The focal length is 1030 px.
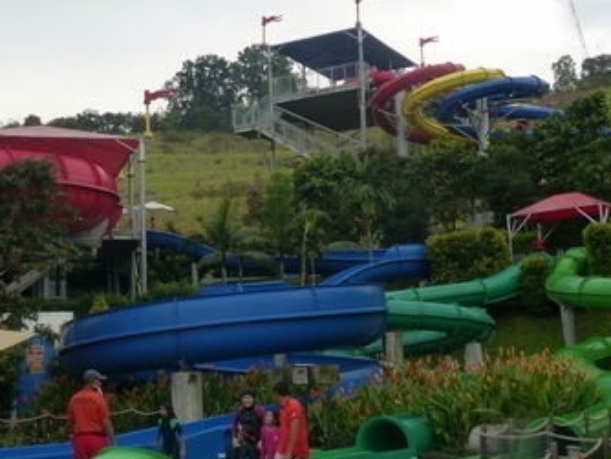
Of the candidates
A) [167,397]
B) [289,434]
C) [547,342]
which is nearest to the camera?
[289,434]

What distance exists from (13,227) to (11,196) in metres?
0.63

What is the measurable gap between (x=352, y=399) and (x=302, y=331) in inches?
76.8

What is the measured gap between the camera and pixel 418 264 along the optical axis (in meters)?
39.5

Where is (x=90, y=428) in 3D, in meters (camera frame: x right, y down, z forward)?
(-2.18, 2.02, 10.21)

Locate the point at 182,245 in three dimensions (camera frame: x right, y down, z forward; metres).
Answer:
(-5.32, 0.71, 44.03)

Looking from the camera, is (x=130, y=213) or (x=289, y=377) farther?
(x=130, y=213)

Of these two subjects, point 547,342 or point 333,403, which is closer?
point 333,403

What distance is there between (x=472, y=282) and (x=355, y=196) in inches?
334

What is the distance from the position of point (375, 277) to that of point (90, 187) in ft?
62.9

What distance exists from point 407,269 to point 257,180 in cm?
3609

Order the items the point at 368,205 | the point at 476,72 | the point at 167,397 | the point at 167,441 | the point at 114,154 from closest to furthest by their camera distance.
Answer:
the point at 167,441
the point at 167,397
the point at 114,154
the point at 368,205
the point at 476,72

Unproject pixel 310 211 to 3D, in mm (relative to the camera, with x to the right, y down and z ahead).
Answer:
(161, -713, 40791)

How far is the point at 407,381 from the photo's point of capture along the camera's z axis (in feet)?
58.5

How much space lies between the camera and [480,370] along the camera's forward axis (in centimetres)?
1729

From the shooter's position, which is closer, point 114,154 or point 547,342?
point 114,154

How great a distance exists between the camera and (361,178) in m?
43.9

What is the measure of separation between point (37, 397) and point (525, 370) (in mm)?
9629

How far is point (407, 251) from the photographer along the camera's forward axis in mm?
39567

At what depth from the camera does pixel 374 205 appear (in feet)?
138

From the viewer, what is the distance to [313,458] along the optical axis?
1388cm

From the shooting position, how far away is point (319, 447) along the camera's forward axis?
1726cm

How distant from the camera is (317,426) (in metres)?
17.5
